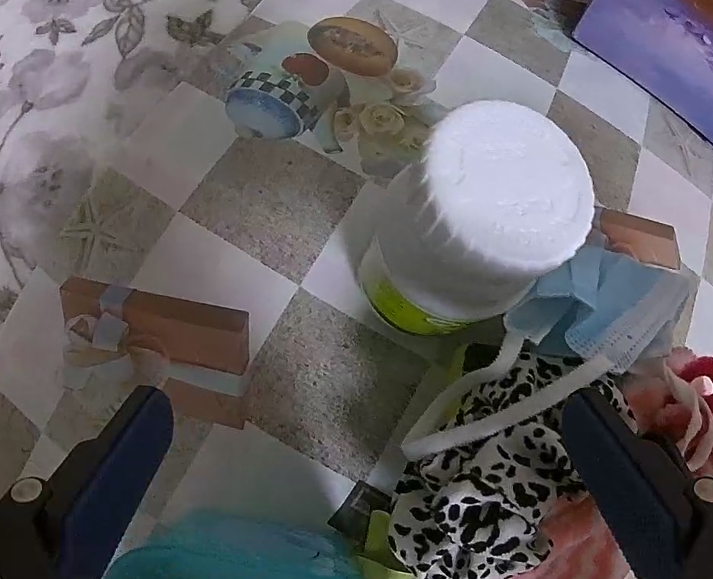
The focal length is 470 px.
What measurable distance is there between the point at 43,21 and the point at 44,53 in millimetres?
36

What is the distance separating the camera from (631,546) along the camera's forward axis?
0.07 metres

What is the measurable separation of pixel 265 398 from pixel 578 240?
13.8cm

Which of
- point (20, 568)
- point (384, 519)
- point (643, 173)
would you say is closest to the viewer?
point (20, 568)

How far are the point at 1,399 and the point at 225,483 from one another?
0.12m

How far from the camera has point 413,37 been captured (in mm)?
247

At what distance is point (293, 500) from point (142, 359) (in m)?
0.09

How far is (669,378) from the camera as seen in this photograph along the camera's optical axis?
13.6 centimetres

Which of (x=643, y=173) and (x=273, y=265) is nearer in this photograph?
(x=273, y=265)

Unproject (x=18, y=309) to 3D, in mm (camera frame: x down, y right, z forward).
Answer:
(13, -164, 185)

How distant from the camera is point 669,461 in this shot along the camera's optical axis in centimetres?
7.5

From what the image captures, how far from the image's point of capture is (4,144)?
0.666 feet

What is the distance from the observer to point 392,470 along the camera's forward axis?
0.622 feet

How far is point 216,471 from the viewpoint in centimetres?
18.1

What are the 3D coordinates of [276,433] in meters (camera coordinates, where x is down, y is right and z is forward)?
(0.061, -0.034, 0.188)

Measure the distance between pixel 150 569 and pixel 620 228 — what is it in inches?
10.39

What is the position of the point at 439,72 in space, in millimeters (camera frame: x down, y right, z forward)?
(-122, 47, 242)

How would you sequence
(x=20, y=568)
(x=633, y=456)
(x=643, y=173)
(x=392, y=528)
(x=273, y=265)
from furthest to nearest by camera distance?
(x=643, y=173) → (x=273, y=265) → (x=392, y=528) → (x=633, y=456) → (x=20, y=568)

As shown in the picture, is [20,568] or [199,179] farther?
[199,179]

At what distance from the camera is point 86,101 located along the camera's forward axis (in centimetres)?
21.5

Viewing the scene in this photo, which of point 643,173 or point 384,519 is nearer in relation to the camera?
point 384,519

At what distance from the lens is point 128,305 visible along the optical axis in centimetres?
19.3

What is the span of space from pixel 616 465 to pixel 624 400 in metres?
0.07
